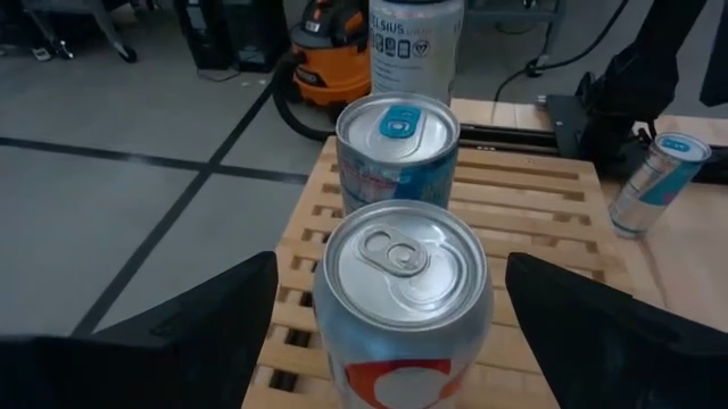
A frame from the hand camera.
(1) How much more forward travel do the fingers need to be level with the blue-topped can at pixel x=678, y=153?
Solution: It's 11.6 in.
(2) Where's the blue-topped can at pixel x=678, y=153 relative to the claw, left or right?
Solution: Going by the photo, right.
